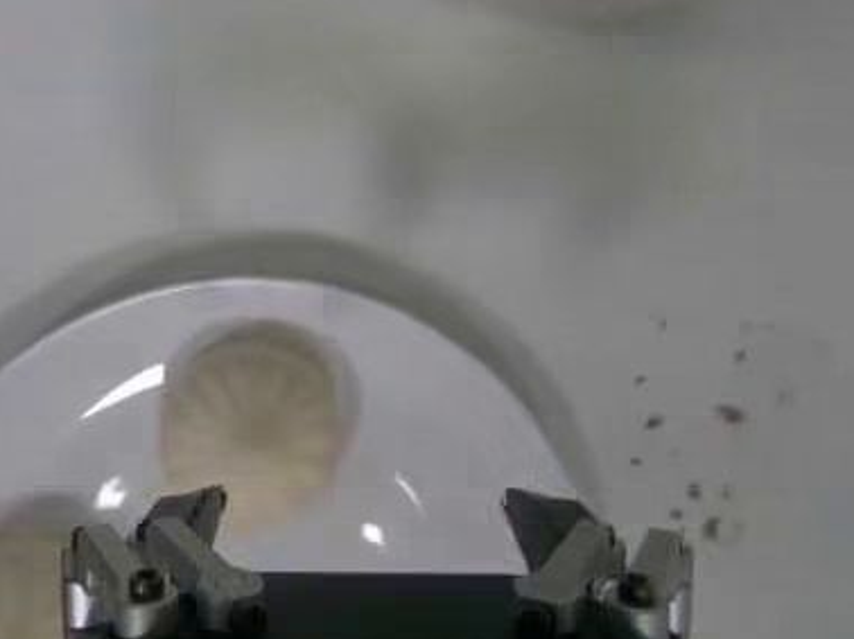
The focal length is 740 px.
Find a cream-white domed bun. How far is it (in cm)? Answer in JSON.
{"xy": [256, 430], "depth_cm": 30.8}
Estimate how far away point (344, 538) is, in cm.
34.1
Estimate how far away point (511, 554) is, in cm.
34.2
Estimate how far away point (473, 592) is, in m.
0.160
